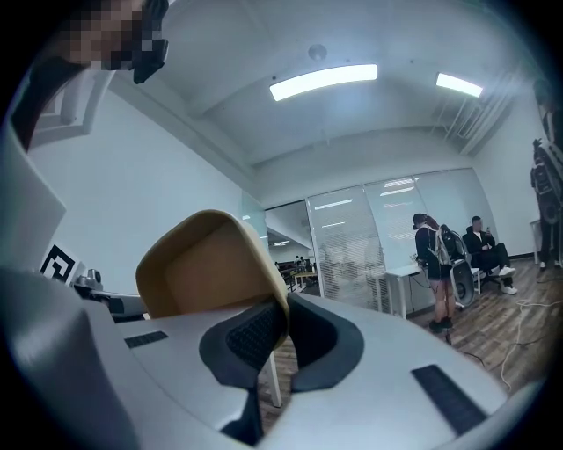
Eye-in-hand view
- distance from camera to point column 271, row 180? Tell me briefly.
- Somewhere near 3.29 m.
- From where the camera sits, does point column 336, row 134 lie nearer than point column 303, row 250?
- Yes.
- Given 8 m, is point column 279, row 224 nearer the camera than that?
- Yes.
